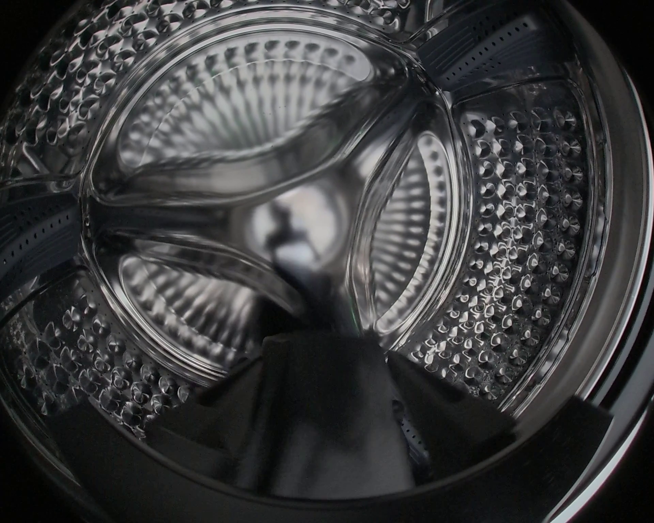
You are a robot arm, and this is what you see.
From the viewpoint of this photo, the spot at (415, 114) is sixteen centimetres away.
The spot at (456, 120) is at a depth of sixteen centimetres.
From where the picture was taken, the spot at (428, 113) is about sixteen centimetres away.
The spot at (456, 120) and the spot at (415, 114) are seven centimetres apart.
